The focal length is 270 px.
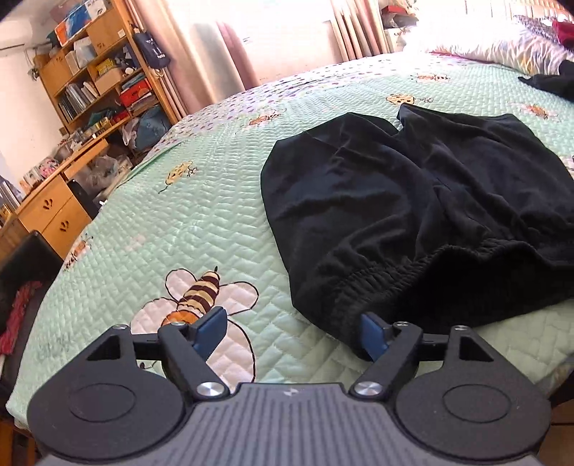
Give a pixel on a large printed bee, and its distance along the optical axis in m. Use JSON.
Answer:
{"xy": [196, 299], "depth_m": 0.277}

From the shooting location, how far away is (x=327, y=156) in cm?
36.0

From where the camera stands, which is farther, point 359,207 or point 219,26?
point 219,26

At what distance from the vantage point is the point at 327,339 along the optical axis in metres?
0.198

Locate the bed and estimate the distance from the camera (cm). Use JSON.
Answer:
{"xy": [172, 229], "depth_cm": 41.6}

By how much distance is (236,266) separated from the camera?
0.971 ft

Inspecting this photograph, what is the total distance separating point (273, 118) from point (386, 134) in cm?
46.9

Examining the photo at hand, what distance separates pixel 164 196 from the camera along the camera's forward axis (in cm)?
53.9

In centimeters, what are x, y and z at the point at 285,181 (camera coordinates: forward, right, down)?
(35.4, -0.6, -8.8)

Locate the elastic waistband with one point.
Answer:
(413,272)

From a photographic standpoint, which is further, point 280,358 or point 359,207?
point 359,207

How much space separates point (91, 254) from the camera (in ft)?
1.548

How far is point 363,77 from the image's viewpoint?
895 millimetres

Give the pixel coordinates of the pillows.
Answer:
(502, 47)

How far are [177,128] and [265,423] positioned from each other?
58.45 inches

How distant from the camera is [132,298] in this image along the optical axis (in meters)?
0.317

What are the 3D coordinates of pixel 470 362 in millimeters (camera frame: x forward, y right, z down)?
(60, 53, 34)

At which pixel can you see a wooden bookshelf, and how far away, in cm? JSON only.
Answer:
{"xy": [104, 68], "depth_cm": 150.5}

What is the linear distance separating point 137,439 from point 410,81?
96.8 centimetres

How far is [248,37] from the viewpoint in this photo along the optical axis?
1.903m

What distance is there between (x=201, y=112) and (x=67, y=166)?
2.959 feet

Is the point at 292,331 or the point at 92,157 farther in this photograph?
the point at 92,157
